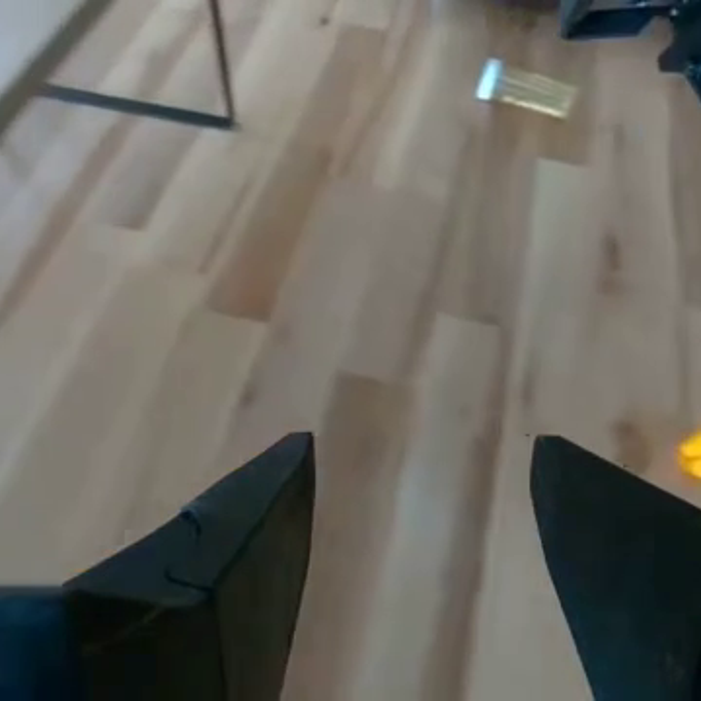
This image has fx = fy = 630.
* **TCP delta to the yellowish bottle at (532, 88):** 96 mm right, then 81 mm up, then 378 mm forward.
